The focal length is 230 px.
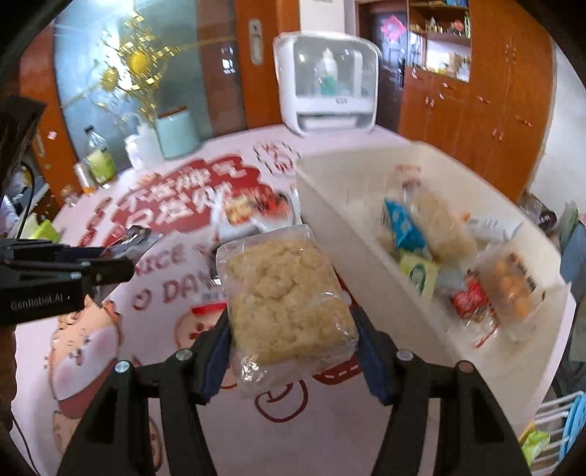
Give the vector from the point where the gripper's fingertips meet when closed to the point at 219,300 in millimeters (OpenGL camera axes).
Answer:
(-78, -13, -90)

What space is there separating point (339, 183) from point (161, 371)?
0.929 ft

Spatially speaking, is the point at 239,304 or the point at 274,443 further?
the point at 274,443

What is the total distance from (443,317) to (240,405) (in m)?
0.201

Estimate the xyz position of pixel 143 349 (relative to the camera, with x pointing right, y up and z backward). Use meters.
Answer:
(-0.156, -0.101, -0.178)

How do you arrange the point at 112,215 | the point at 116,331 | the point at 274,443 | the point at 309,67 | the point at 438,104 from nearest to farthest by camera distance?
the point at 274,443 < the point at 116,331 < the point at 112,215 < the point at 309,67 < the point at 438,104

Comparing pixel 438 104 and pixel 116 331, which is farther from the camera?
pixel 438 104

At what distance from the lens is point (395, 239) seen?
0.667 ft

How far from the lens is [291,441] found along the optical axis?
0.128 meters

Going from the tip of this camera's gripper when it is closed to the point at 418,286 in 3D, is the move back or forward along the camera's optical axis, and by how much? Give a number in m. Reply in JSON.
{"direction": "forward", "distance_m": 0.041}

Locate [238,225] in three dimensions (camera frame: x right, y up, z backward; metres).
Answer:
(-0.059, 0.030, -0.238)

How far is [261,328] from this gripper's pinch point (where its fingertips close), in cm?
3.8

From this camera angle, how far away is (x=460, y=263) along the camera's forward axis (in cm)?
18.8

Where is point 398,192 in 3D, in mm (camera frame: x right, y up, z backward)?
(163, 93, -312)

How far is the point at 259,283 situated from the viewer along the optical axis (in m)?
0.109

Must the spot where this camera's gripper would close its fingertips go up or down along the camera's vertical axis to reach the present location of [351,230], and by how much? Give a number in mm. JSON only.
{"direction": "up", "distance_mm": 52}

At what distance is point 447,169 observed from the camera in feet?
0.867

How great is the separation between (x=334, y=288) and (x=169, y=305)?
194 mm

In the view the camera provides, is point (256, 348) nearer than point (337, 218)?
Yes

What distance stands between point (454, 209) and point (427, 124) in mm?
1845

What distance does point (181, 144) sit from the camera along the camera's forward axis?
0.482 m

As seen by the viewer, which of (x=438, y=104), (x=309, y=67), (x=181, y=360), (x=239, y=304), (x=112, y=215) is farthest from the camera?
(x=438, y=104)

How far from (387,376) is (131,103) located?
2.576 ft

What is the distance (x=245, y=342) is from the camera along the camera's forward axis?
0.091m

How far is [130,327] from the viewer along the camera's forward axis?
194 mm

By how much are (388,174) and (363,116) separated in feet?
1.107

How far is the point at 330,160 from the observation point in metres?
0.258
